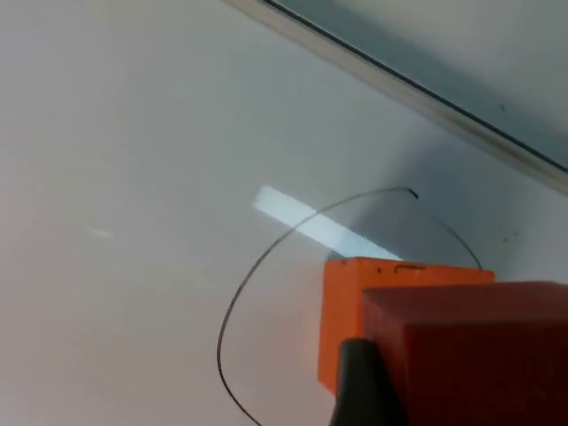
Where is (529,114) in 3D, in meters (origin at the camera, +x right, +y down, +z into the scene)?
(0.117, -0.052, 0.265)

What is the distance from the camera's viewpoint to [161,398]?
223 mm

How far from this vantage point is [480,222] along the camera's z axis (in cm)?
25.1

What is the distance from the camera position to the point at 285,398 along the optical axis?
9.04 inches

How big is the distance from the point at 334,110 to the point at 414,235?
67 mm

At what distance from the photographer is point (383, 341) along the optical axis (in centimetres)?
11.2

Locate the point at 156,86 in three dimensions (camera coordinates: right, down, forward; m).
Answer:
(-0.056, -0.059, 0.236)

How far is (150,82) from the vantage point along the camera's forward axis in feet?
0.772

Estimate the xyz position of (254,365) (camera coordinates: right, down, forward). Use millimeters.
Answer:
(-14, 60, 229)

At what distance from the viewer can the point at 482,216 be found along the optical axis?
0.824 ft

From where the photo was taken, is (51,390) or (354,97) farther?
(354,97)

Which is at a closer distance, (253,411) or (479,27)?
(253,411)

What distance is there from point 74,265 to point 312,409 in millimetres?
115

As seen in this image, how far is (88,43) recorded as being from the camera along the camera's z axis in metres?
0.233

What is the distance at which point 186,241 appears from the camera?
0.756ft

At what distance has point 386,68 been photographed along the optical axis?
259 mm

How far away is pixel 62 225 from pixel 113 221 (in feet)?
0.065

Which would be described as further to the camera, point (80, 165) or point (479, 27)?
point (479, 27)

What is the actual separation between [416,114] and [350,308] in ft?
0.360

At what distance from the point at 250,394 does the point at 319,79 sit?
0.463 ft

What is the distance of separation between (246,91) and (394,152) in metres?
0.072
